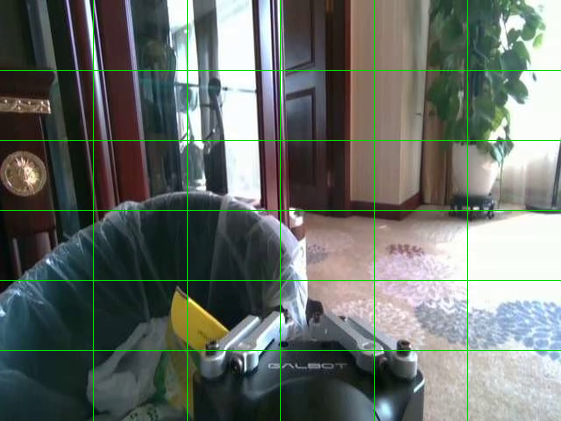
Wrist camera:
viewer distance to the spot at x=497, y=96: 1.87 m
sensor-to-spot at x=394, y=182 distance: 2.18 m
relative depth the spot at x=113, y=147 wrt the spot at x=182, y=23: -0.16 m
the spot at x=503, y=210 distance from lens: 2.29 m
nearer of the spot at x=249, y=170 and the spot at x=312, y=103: the spot at x=249, y=170
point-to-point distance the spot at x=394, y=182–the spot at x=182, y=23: 1.86 m
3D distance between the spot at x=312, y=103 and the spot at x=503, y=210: 1.68 m
